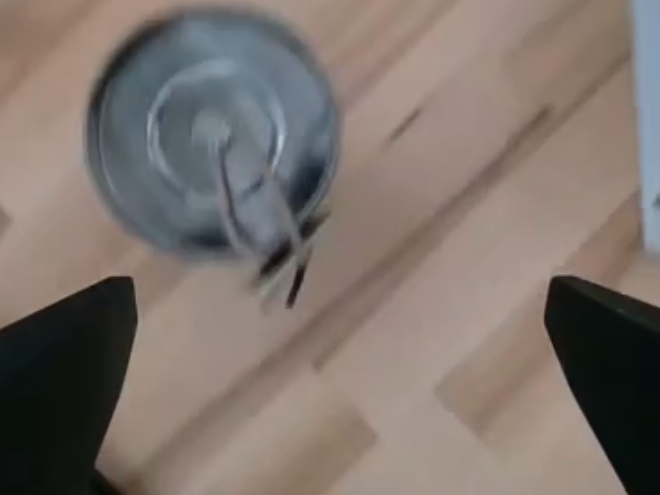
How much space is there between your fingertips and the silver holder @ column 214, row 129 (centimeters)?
8.3
